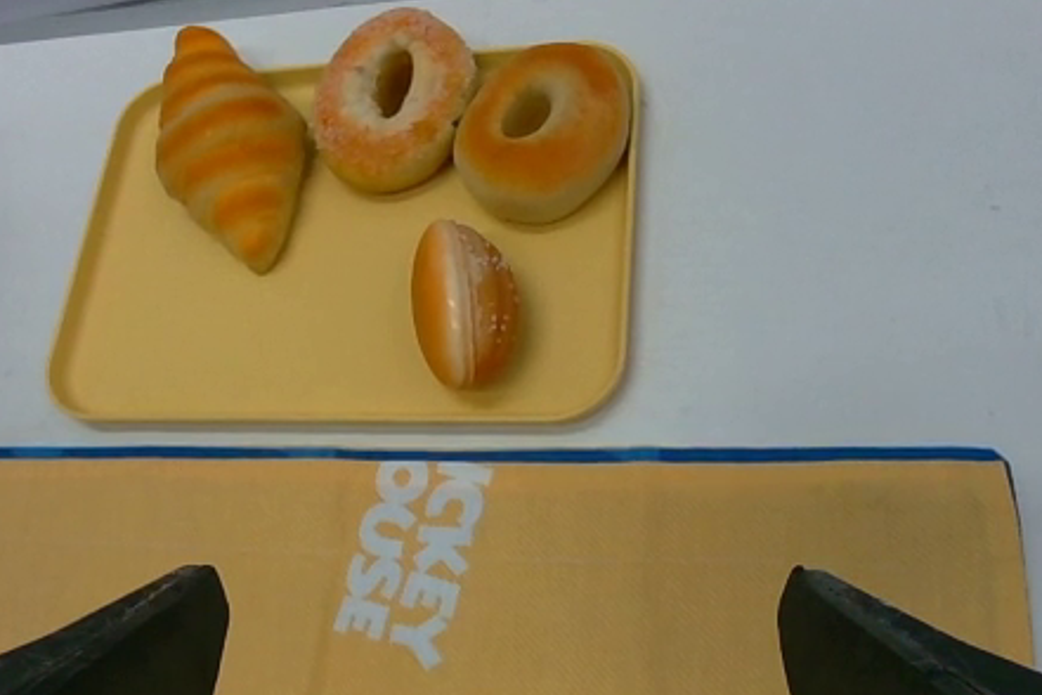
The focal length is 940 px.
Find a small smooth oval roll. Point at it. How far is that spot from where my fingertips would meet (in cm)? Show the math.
Where the fingertips would meet: pixel (495, 587), depth ≈ 14.9 cm
Small smooth oval roll: pixel (464, 289), depth ≈ 41.1 cm
Forward = object depth − fingertip depth = 41.1 − 14.9 = 26.2 cm
Right of the fingertips ≈ -1.4 cm
Down from the fingertips ≈ -9.4 cm
Distance = √(forward² + right² + down²) = √(26.2² + (-1.4)² + (-9.4)²) = 27.9 cm
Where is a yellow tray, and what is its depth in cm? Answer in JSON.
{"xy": [176, 336], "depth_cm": 49.6}
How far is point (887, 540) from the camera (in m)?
0.38
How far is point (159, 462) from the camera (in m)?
0.47
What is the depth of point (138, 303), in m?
0.51
